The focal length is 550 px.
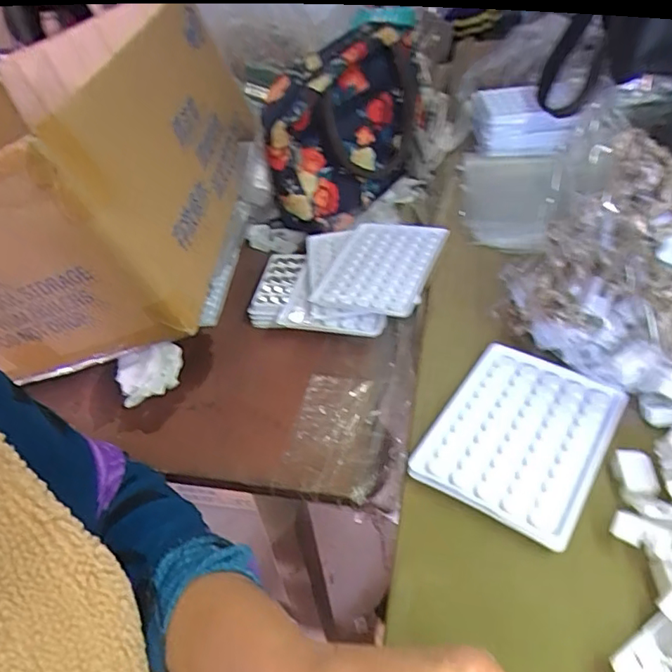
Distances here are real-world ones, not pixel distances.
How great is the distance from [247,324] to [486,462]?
27.7 cm

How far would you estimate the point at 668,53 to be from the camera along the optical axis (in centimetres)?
48.4

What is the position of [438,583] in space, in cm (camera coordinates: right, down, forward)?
(5.7, 13.7, 30.7)

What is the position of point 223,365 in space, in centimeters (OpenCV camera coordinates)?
(-10.1, 2.6, 50.1)

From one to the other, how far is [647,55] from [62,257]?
515mm

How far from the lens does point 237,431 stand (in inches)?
17.55

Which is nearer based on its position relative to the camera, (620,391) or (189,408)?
(620,391)

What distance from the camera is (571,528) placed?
301 mm

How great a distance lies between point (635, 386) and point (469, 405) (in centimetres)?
10.2

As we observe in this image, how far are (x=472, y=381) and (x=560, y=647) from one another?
0.167 metres

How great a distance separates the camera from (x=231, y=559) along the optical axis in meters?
0.300

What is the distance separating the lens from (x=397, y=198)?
63.3 cm

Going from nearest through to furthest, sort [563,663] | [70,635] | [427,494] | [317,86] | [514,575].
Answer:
[70,635], [563,663], [514,575], [427,494], [317,86]

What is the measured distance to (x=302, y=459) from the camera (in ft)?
1.347

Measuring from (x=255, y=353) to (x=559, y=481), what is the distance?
287 millimetres

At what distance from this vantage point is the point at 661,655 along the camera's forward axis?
0.253m

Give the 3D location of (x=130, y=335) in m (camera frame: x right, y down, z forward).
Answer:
(-0.159, 0.000, 0.428)

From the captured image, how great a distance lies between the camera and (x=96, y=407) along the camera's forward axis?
1.520 ft

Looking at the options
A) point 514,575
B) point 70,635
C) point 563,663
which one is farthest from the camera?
point 514,575

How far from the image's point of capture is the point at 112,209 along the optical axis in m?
0.361

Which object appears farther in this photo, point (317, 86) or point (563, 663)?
point (317, 86)

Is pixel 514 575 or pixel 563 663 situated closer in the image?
pixel 563 663

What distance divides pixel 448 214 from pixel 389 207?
89 millimetres
